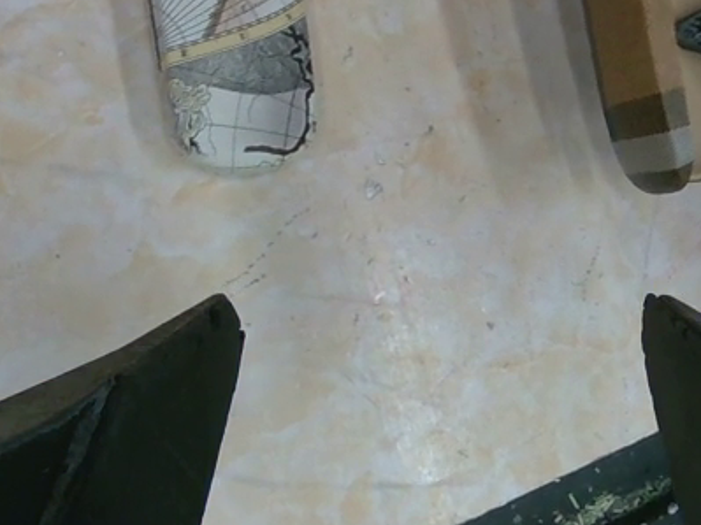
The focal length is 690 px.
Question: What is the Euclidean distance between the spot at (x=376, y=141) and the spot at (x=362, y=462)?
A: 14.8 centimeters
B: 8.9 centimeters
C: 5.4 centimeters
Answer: A: 14.8 centimeters

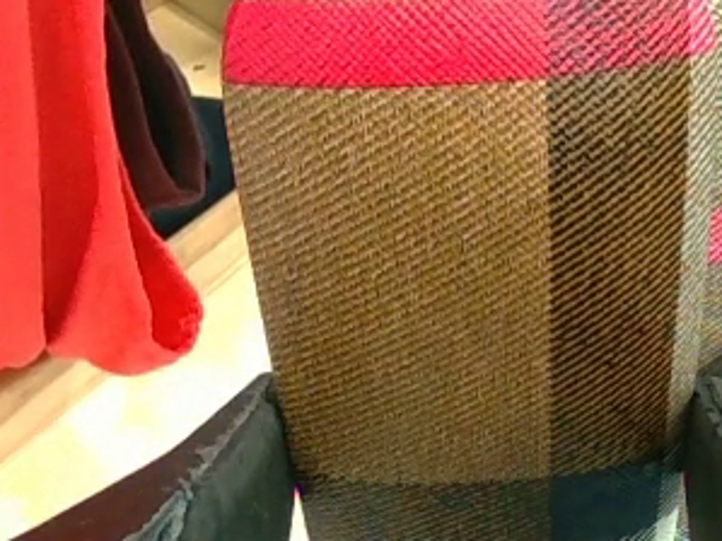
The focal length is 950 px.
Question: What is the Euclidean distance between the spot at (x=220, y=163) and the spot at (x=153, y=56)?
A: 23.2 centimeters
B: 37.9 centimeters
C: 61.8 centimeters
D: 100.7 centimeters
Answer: A: 23.2 centimeters

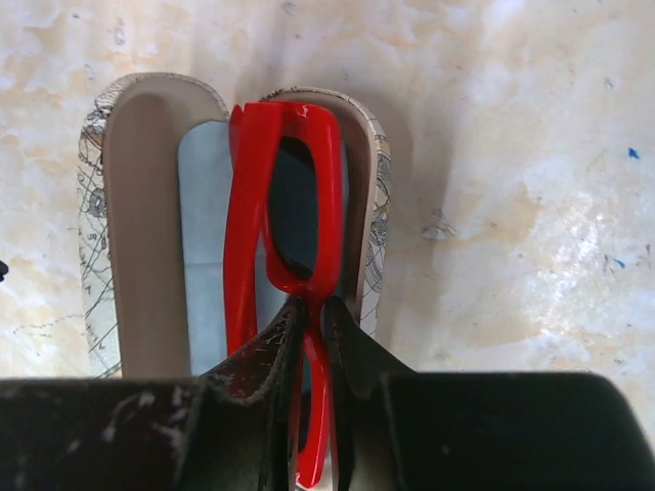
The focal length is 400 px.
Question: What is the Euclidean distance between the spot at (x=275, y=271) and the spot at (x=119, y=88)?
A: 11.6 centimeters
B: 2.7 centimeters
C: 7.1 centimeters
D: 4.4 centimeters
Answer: C: 7.1 centimeters

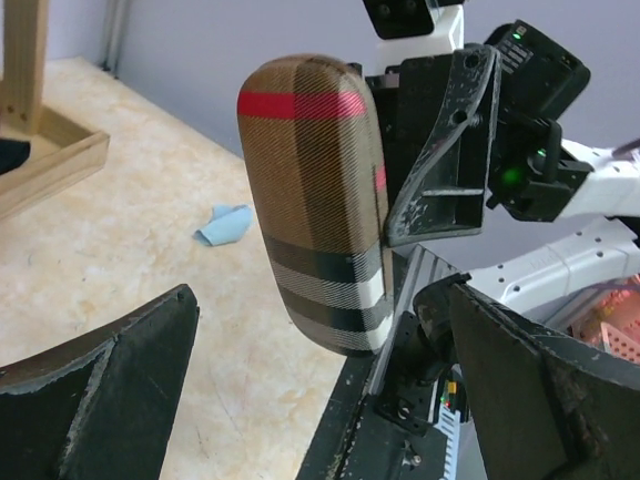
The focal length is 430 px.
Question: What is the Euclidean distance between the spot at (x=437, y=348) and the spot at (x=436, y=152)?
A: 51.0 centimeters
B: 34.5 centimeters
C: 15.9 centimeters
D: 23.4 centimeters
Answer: B: 34.5 centimeters

